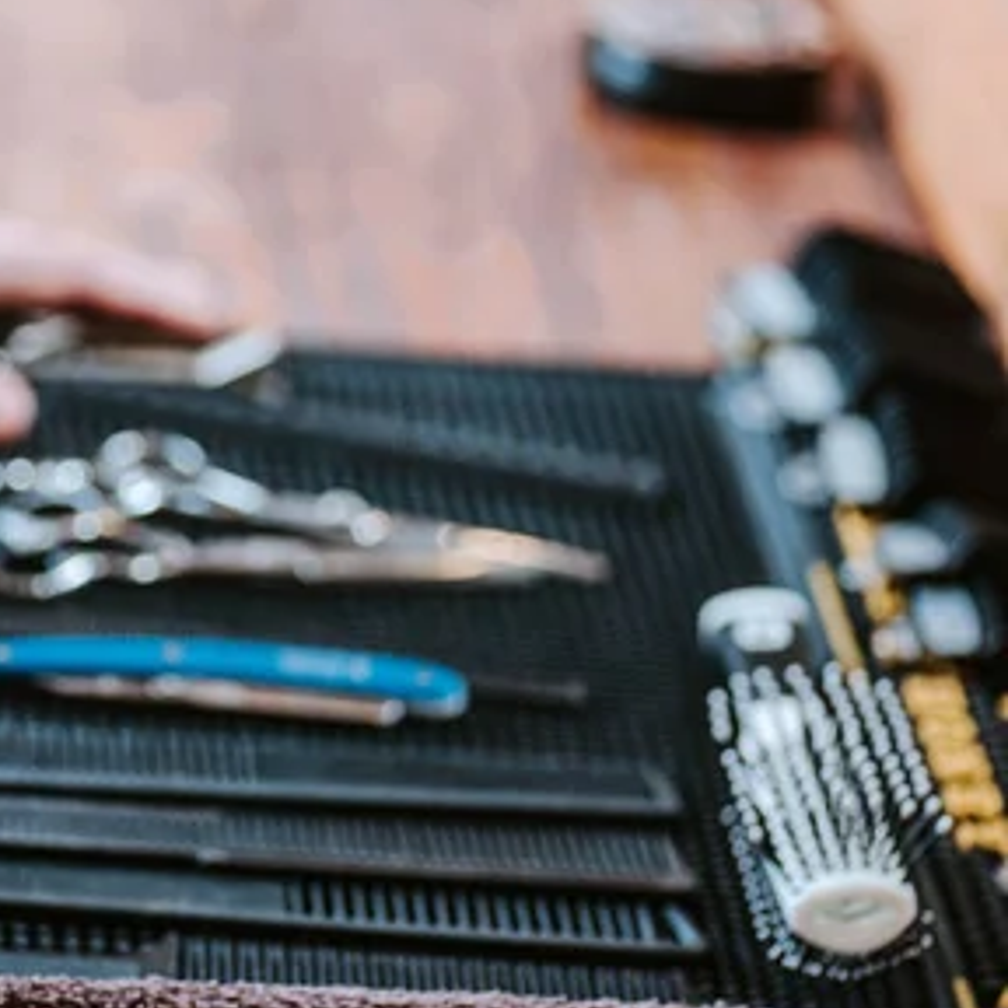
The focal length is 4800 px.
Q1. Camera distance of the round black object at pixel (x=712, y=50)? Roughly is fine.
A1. Around 151 centimeters.

